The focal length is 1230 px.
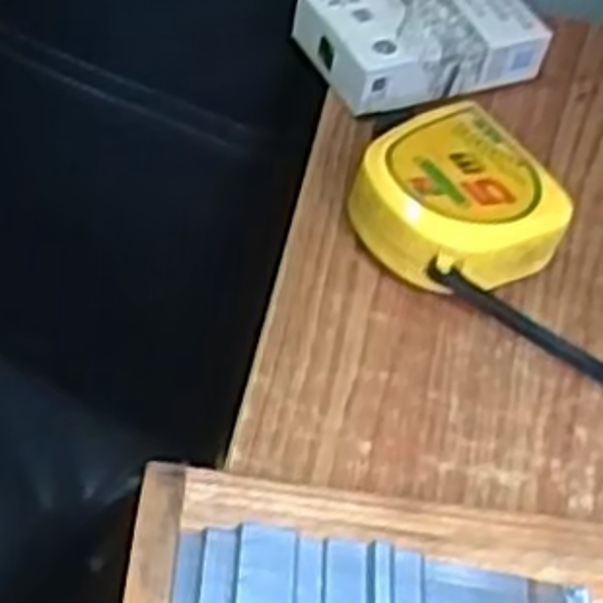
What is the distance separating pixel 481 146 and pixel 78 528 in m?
0.43

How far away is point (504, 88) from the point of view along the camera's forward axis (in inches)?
20.55

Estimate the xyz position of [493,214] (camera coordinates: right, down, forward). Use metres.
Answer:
(0.064, -0.029, 0.423)

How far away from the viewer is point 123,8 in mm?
856

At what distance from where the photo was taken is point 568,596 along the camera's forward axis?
35.8cm

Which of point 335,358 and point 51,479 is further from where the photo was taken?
point 51,479

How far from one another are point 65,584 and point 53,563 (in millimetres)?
19

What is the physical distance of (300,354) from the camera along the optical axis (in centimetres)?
41.1

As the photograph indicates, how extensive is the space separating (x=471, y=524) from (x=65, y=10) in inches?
25.56

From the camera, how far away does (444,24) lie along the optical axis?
508mm

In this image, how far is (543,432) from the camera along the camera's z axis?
0.41m

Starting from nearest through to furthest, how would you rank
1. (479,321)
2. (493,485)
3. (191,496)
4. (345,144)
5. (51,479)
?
(191,496) → (493,485) → (479,321) → (345,144) → (51,479)

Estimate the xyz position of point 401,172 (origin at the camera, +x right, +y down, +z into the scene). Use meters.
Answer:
(0.034, -0.044, 0.428)

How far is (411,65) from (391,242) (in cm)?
10.0

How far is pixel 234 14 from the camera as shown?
2.517ft

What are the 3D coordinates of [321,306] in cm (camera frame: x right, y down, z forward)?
(0.7, 0.2, 42.7)

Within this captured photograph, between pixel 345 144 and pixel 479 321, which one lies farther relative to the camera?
pixel 345 144

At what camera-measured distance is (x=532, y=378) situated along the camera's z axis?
1.382 feet

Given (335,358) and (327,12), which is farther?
(327,12)

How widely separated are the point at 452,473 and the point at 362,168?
0.11 meters

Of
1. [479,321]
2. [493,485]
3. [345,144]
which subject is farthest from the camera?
[345,144]

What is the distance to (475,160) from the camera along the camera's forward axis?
1.446 feet

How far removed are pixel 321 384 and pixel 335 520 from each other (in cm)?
6.9
